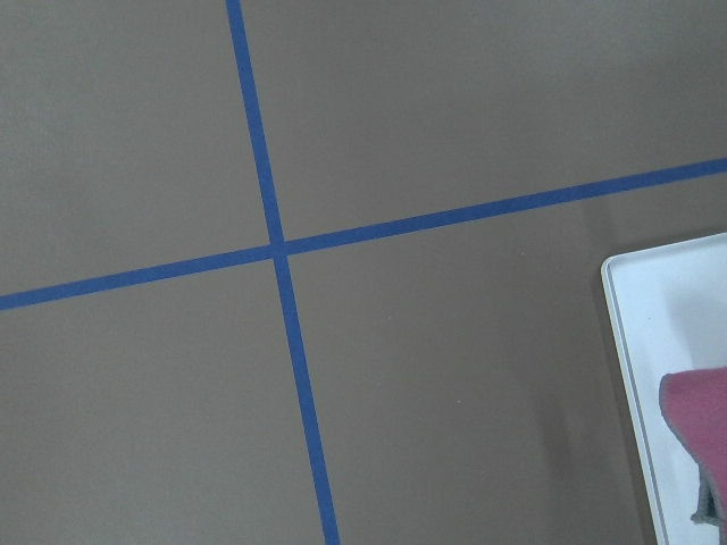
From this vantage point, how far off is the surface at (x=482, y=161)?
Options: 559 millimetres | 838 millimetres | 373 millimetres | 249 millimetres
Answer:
373 millimetres
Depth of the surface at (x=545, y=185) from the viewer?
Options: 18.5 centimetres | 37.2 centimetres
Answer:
37.2 centimetres
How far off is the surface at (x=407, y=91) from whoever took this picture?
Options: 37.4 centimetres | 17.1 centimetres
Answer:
37.4 centimetres
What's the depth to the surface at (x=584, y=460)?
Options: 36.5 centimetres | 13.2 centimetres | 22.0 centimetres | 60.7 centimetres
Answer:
36.5 centimetres
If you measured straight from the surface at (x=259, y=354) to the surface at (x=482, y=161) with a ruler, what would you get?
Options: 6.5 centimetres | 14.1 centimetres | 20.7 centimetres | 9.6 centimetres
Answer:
20.7 centimetres
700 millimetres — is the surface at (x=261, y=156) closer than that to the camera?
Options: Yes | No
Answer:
Yes
